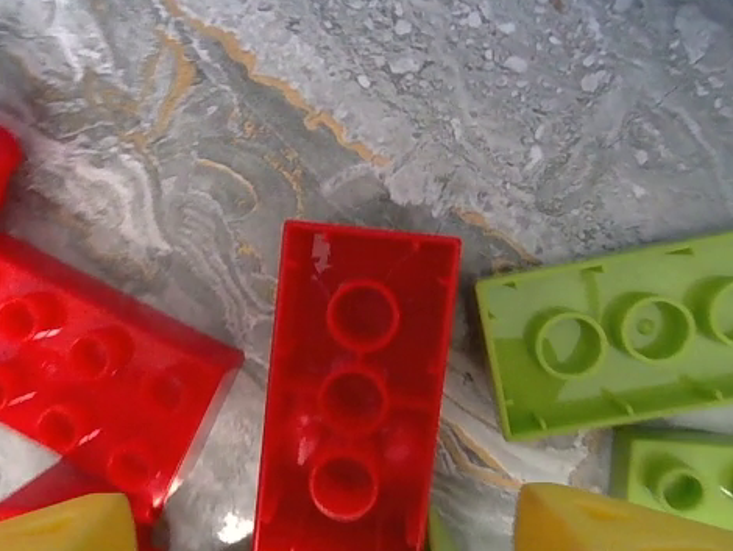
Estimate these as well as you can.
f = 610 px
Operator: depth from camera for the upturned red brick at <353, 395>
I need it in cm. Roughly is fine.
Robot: 11cm
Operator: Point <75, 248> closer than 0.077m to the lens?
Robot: no
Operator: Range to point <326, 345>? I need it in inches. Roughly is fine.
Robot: 4in
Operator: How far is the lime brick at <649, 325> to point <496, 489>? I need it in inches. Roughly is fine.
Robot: 2in
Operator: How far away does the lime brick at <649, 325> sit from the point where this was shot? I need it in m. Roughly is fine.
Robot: 0.12m
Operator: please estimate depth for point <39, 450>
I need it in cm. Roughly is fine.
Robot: 14cm
